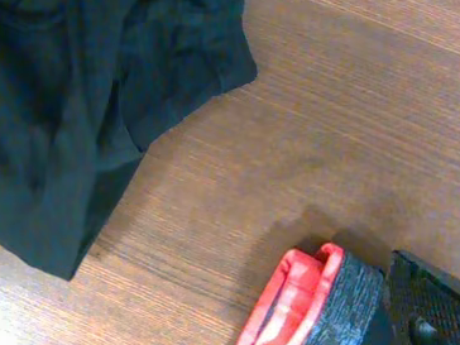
Input: The black garment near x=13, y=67 - right of the hand or not?
Output: no
Input: tcp to the black garment along the approach axis, how far
Use mm. Roughly is fine.
Output: 218
